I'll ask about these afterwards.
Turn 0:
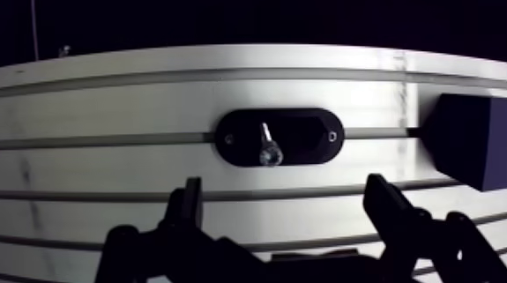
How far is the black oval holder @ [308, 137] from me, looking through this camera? approx. 26.4 cm
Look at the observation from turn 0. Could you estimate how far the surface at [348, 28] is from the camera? approx. 26.7 cm
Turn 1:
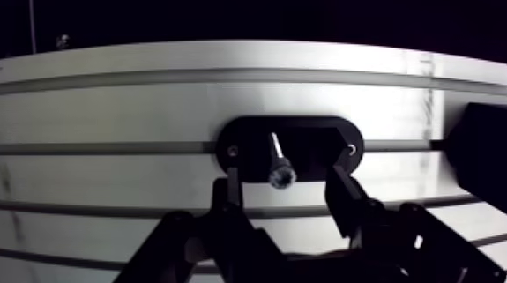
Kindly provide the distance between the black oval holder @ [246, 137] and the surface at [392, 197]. approx. 13.0 cm
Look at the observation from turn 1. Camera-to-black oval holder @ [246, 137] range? approx. 22.3 cm
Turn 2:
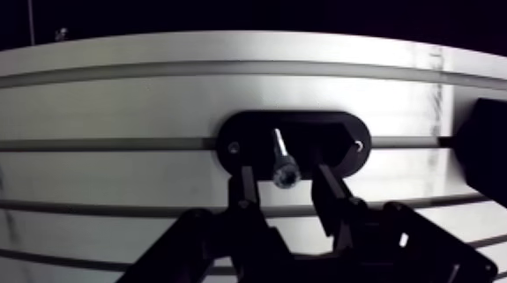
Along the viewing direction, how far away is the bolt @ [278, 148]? approx. 19.2 cm
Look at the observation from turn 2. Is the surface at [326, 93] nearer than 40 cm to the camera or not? yes
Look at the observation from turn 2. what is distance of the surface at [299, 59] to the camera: approx. 21.4 cm
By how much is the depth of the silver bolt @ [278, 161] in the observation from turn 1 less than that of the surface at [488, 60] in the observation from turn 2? 3.5 cm
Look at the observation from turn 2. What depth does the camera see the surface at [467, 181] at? approx. 24.3 cm
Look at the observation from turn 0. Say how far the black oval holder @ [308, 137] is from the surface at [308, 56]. approx. 6.5 cm
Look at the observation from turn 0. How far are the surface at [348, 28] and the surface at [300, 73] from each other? approx. 5.8 cm
